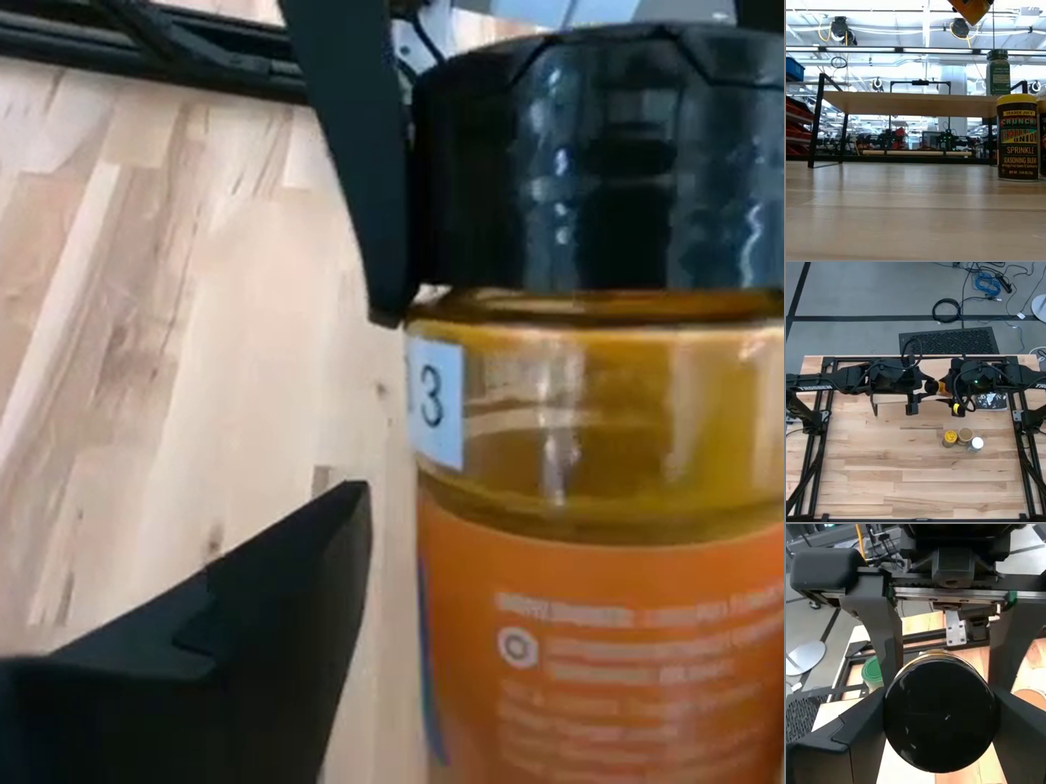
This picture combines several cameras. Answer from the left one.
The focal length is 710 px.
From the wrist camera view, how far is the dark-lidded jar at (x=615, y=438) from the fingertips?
The dark-lidded jar at (x=615, y=438) is located 4.8 centimeters from the end effector's fingertips.
